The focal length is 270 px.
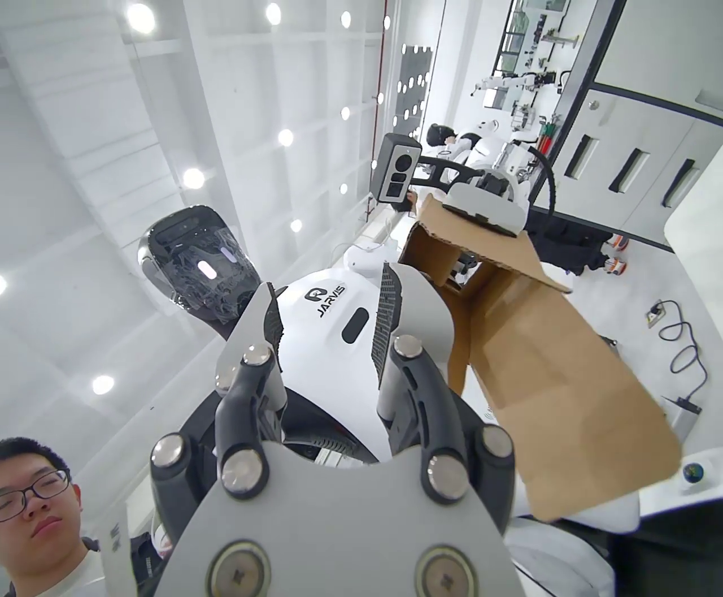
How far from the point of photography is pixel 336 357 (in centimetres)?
36.9

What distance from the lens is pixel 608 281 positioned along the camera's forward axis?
1979 mm

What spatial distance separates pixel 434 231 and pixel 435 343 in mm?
90

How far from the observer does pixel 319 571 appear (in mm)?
45

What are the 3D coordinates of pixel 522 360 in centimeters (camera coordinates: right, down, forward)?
(10.1, 4.1, 15.3)

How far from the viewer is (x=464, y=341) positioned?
0.666 feet

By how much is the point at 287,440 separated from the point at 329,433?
0.074 metres

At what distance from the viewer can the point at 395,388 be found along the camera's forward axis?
8.5 cm

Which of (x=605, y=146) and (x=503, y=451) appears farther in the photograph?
(x=605, y=146)

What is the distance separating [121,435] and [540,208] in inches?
201.12

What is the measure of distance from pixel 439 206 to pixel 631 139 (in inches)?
35.75

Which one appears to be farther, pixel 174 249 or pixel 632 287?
pixel 632 287

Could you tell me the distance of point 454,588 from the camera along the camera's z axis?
0.043 meters

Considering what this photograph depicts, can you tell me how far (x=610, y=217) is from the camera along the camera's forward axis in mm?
799

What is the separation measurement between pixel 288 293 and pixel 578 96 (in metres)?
0.923

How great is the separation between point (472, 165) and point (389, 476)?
36.1cm

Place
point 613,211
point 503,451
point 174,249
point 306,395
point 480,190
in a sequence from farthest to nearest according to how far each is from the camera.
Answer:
point 613,211 > point 174,249 > point 306,395 > point 480,190 > point 503,451

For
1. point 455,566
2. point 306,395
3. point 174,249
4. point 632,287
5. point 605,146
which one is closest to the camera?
point 455,566

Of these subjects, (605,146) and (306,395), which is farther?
(605,146)

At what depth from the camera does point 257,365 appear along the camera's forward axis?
3.32 inches

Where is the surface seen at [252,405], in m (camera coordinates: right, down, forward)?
(-0.026, 0.030, 0.072)

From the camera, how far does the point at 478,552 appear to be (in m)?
0.046

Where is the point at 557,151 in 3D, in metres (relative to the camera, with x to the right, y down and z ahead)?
(0.628, -0.418, 0.771)
